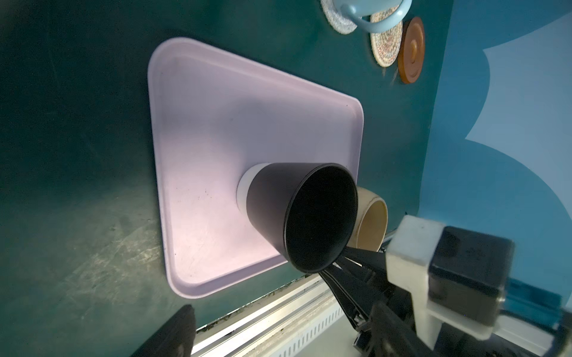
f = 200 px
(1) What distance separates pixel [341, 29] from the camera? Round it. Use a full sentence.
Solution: The camera depth at pixel [341, 29] is 27 cm.
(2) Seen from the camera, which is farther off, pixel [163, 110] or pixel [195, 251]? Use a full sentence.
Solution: Given pixel [163, 110] and pixel [195, 251], the farther one from the lens is pixel [195, 251].
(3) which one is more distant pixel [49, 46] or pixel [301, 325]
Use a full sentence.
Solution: Comparing pixel [301, 325] and pixel [49, 46], the more distant object is pixel [301, 325].
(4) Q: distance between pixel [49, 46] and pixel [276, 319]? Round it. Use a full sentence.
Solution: From pixel [49, 46] to pixel [276, 319] it is 35 cm.
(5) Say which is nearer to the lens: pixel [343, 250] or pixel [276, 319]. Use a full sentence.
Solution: Of the two, pixel [343, 250] and pixel [276, 319], the one nearest the camera is pixel [343, 250].
